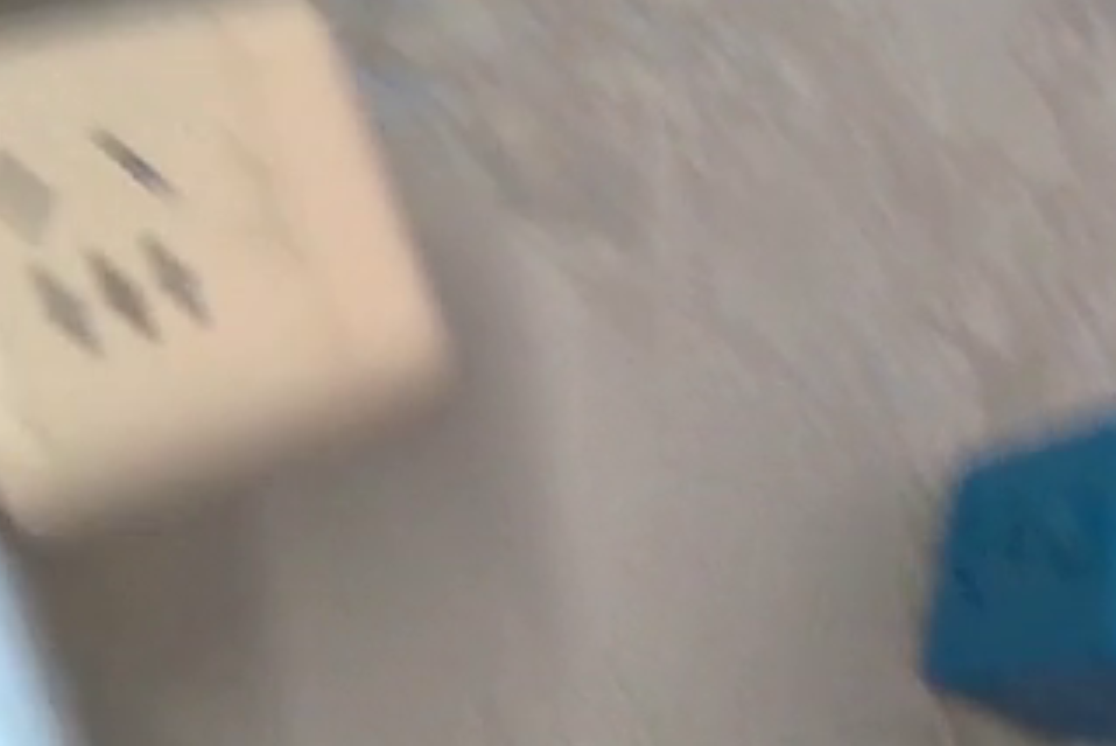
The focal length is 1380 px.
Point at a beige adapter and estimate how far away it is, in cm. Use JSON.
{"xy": [166, 267], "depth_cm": 16.3}
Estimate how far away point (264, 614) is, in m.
0.246
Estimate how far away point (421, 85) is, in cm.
29.0
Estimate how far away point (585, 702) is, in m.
0.275
